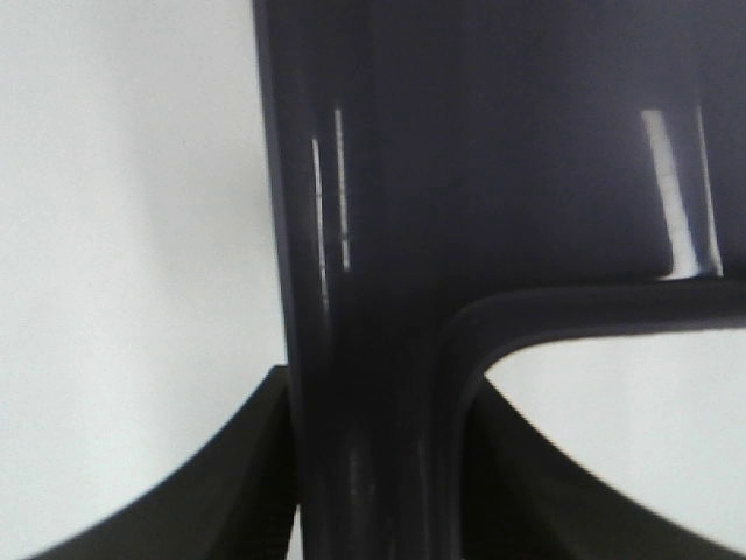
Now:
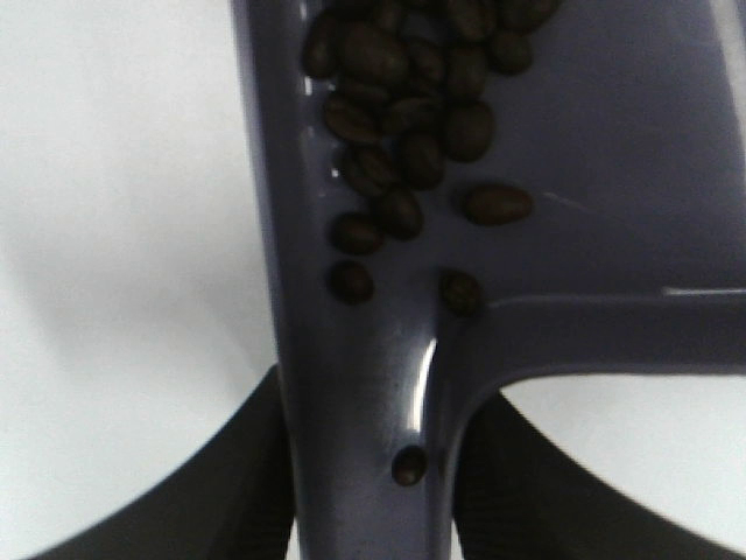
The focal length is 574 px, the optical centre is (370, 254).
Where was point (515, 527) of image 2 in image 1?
on the gripper
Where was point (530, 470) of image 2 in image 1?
on the gripper
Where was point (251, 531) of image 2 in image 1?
on the gripper
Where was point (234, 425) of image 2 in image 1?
on the gripper
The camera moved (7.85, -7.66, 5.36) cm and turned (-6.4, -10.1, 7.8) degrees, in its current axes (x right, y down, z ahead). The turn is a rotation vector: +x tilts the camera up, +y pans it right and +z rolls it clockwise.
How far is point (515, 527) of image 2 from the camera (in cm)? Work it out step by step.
Same point in image 1: it moves with the camera, so can't triangulate
Depth ~ 7.3 cm
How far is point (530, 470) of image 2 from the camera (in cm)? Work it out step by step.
Same point in image 1: it moves with the camera, so can't triangulate
Depth ~ 7.9 cm
